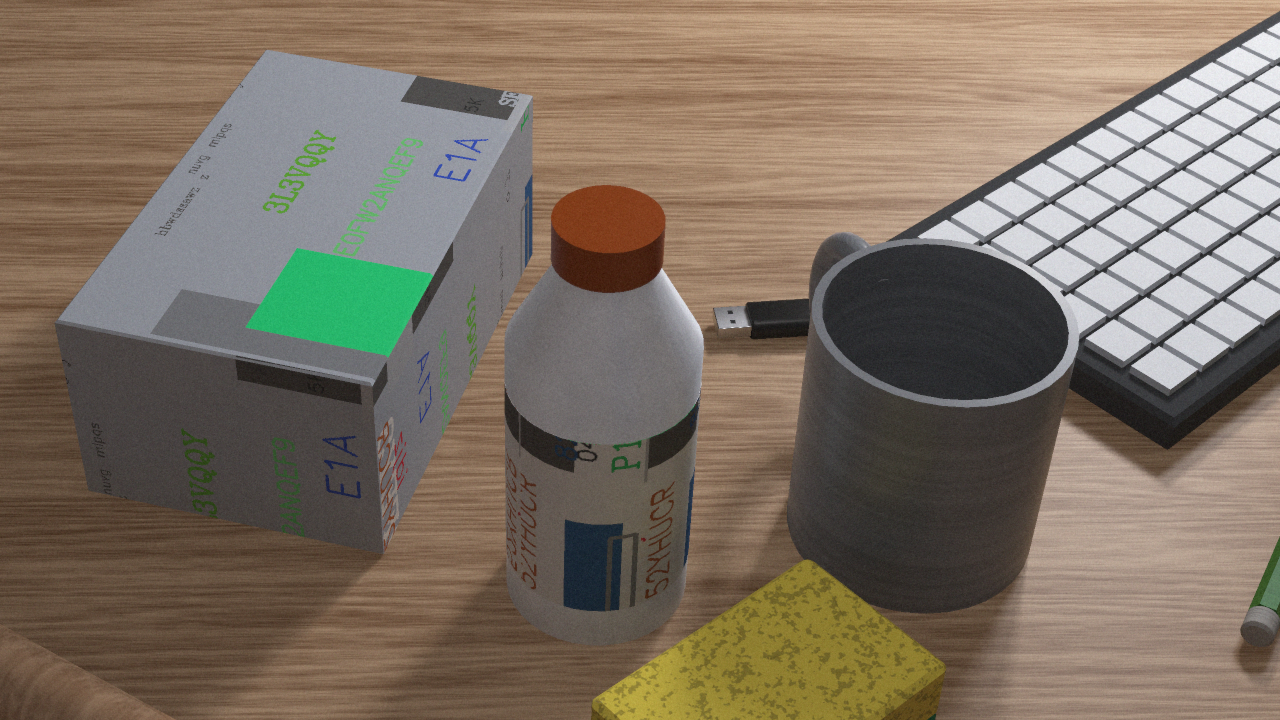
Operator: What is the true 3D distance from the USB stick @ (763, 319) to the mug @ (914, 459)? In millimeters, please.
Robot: 142 mm
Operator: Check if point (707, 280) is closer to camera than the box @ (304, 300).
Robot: no
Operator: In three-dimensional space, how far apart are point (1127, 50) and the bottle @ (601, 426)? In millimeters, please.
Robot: 424 mm
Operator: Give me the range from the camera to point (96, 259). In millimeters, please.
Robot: 708 mm
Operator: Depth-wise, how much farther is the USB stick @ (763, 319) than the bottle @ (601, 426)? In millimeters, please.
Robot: 163 mm
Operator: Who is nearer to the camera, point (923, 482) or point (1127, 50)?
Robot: point (923, 482)
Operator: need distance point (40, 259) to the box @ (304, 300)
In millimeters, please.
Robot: 171 mm
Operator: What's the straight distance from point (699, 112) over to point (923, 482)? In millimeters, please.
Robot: 282 mm
